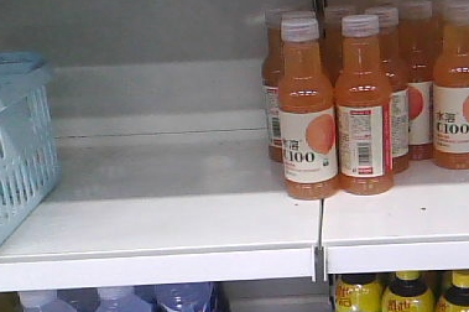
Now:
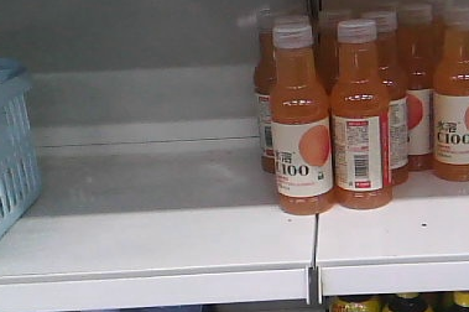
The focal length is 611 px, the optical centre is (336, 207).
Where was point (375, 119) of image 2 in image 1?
[377, 109]
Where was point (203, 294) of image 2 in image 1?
[214, 271]
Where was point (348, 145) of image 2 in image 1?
[351, 133]
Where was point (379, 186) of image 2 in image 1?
[381, 172]
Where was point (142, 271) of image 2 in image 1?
[158, 251]
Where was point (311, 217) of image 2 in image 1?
[316, 202]
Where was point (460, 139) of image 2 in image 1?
[459, 129]
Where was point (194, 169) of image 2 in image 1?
[205, 158]
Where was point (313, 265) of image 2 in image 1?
[319, 245]
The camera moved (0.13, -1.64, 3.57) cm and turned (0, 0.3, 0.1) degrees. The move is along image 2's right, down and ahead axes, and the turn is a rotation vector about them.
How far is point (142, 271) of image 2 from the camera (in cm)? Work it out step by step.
In image 1: (158, 251)
Lens distortion: small
Corrected for the turn = (158, 251) rotated by (0, -0.3, -0.1) degrees = (155, 251)
Shift in y = 251 - 271 = -20 px
Pixels from centre = 251 - 207 = 44 px
Depth = (focal length * move down - pixels from centre * move ahead) / shift = (611 * (-1.64) - 44 * 3.57) / (-20) = (-1002.04 - 157.08) / (-20) = -1159.12 / (-20) = 58.0 cm
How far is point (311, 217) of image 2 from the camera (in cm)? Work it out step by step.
In image 1: (316, 202)
Lens distortion: small
Corrected for the turn = (316, 202) rotated by (0, -0.3, -0.1) degrees = (313, 202)
Shift in y = 202 - 217 = -15 px
Pixels from centre = 202 - 207 = -5 px
Depth = (focal length * move down - pixels from centre * move ahead) / shift = (611 * (-1.64) - (-5) * 3.57) / (-15) = (-1002.04 - (-17.85)) / (-15) = -984.19 / (-15) = 65.6 cm
